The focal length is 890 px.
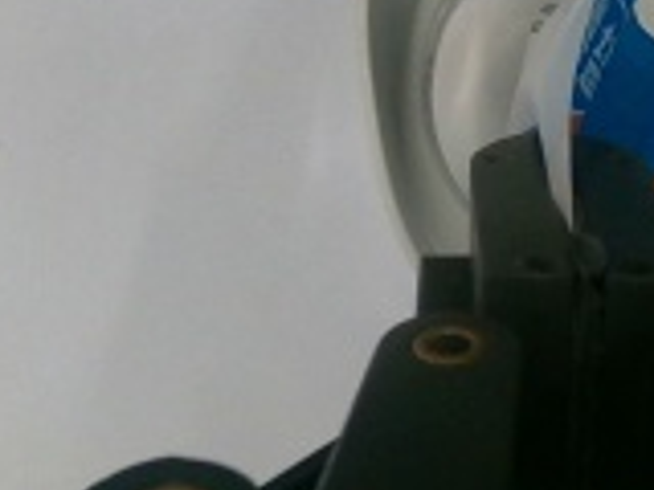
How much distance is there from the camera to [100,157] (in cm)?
25.2

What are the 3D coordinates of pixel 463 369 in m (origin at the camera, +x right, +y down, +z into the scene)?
(0.012, 0.011, 0.075)

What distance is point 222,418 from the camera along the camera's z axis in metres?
0.25

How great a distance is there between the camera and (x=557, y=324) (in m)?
0.08

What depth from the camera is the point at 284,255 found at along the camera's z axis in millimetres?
242

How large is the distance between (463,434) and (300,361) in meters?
0.18

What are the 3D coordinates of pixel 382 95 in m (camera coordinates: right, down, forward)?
(0.009, -0.023, 0.137)

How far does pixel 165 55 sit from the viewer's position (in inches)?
9.76

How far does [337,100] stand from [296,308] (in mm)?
56

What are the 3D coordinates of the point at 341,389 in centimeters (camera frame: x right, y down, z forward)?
(0.5, 3.9, 24.0)

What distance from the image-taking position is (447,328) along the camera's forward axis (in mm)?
81

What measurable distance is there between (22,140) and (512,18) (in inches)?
6.18

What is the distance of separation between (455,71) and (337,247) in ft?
0.32

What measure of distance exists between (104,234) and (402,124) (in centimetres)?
13.2

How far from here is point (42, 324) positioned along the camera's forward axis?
0.26 m

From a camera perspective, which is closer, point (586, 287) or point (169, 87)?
point (586, 287)

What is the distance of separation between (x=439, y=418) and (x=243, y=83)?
0.19 m

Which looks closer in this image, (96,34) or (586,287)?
(586,287)

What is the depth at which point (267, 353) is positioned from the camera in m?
0.24

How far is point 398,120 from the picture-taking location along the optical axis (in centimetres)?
14.2
